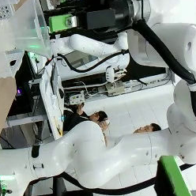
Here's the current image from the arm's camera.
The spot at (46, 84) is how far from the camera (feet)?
The camera is 7.1 feet from the spot at (46, 84).
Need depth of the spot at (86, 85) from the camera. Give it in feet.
17.4 feet, roughly.
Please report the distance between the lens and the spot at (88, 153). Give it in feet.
About 2.8 feet from the camera.
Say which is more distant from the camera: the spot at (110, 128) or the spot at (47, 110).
That would be the spot at (110, 128).
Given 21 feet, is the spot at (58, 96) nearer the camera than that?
Yes.
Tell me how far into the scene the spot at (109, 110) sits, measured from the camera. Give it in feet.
Close to 16.1 feet.
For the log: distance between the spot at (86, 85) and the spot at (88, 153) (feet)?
Roughly 14.6 feet in a straight line.
